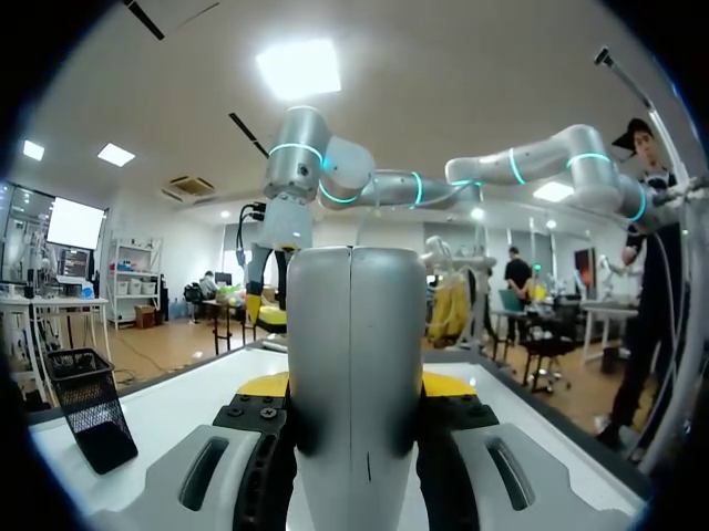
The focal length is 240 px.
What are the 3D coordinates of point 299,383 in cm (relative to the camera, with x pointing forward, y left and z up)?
(7.5, 2.1, -3.9)

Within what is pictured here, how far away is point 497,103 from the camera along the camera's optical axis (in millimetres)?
1507

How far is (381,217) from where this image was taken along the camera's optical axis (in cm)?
497.6

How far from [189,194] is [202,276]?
6.742ft

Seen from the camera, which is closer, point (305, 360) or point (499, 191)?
point (305, 360)

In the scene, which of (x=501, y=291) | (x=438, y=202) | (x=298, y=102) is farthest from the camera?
(x=501, y=291)

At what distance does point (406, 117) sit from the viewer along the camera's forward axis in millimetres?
2011

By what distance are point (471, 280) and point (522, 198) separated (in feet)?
9.36

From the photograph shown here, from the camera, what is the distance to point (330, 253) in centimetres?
7.5

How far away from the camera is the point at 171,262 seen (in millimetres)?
3831

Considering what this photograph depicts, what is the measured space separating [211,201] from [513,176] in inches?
197.78

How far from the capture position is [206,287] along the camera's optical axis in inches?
168.48

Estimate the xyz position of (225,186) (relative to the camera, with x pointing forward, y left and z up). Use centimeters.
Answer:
(343.7, 236.7, 154.3)

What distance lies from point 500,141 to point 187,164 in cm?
420.6

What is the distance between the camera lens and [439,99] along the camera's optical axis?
5.429 ft

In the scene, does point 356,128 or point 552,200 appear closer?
point 356,128

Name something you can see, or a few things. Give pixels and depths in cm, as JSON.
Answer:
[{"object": "probe", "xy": [355, 321], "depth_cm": 7.1}]

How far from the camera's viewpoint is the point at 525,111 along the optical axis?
146.4 cm
